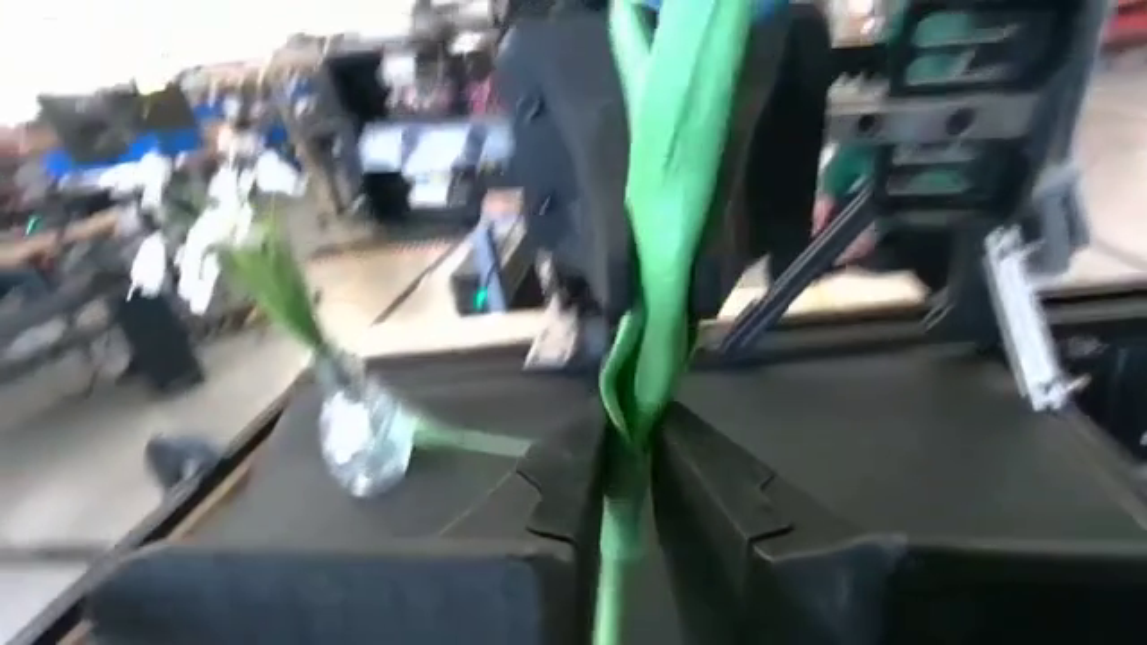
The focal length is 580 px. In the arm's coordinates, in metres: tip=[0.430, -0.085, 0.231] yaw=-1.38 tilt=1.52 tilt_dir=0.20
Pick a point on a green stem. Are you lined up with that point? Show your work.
Green stem: pixel (626, 421)
Going straight down, the gripper lands at: (631, 429)
Error right in the picture ≈ 0.000 m
Error up in the picture ≈ -0.012 m
Picture right, in the arm's axes = (cos(yaw), sin(yaw)) = (cos(-1.38), sin(-1.38)) = (0.190, -0.982)
Picture up, in the arm's axes = (-sin(yaw), cos(yaw)) = (0.982, 0.190)
Move = error right · picture right + error up · picture up = 0.000 · (0.190, -0.982) + (-0.012) · (0.982, 0.190) = (-0.012, -0.002) m
Target = tip + move = (0.430, -0.085) + (-0.012, -0.002) = (0.418, -0.087) m
Length of the move = √((-0.012)² + (-0.002)²) = 0.012 m
Lined up (within 0.02 m)? 0.012 < 0.02, so yes
